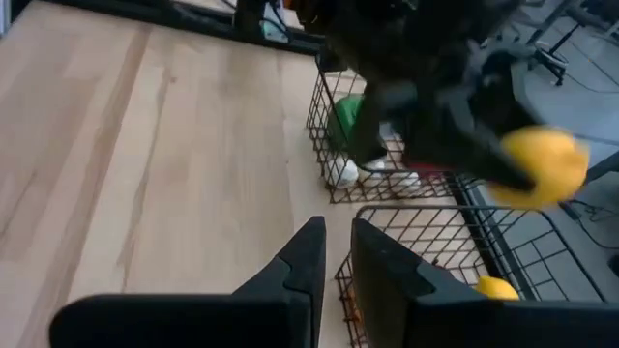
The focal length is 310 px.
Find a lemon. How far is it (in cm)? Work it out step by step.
Location: (545, 150)
Endpoints: (530, 207), (551, 129)
Size in pixels = √((551 - 530)² + (207 - 129)²) = 81 px
Real size ≈ 5.6 cm
Distance from the camera = focal length × real size / size in pixels = 310 × 5.6 / 81 = 21.4 cm
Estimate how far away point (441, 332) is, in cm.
4.9
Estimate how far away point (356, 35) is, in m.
0.263
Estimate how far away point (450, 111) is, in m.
0.202
